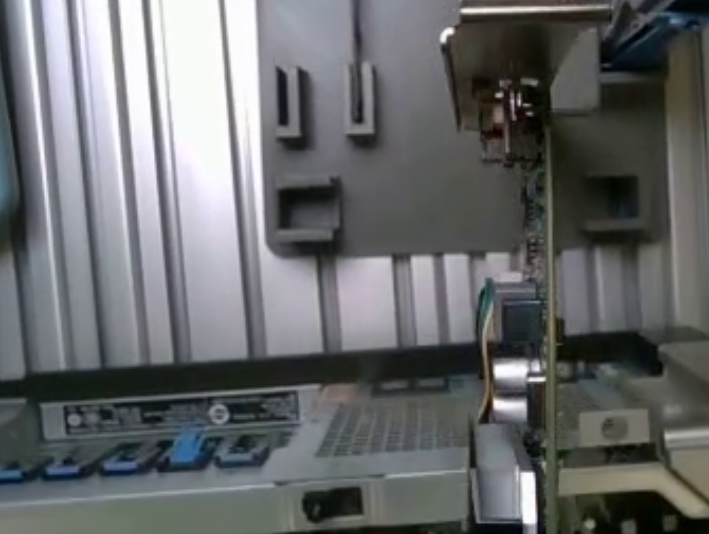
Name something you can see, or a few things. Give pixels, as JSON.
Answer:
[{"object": "gpu", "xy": [519, 350]}]

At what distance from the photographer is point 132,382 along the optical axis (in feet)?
1.431

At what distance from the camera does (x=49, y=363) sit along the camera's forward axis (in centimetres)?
45.3

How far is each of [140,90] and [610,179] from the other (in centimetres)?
24.5

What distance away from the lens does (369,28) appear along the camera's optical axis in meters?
0.423

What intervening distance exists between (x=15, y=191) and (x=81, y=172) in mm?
36

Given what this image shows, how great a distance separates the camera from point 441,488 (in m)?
0.269

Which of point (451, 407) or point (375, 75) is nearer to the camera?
point (451, 407)

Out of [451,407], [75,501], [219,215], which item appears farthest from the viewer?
[219,215]

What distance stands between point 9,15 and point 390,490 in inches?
12.86

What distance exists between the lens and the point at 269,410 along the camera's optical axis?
429 millimetres

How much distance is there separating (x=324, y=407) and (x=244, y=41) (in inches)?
7.60

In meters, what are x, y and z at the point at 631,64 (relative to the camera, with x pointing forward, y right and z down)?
(0.370, 0.127, -0.093)

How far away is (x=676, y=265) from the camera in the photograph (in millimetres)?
423

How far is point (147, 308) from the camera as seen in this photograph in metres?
0.448

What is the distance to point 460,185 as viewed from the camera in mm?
425

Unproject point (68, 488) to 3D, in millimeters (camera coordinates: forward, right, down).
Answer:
(291, -95, 74)

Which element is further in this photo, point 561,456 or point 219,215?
point 219,215
